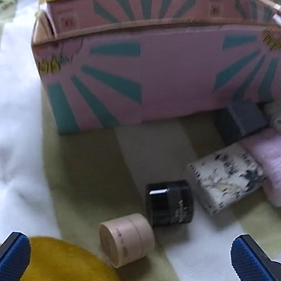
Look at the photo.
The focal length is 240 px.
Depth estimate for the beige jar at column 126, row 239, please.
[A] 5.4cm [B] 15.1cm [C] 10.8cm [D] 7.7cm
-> B
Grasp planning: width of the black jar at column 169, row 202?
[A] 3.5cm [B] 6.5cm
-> A
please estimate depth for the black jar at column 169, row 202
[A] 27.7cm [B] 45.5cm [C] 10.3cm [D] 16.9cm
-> D
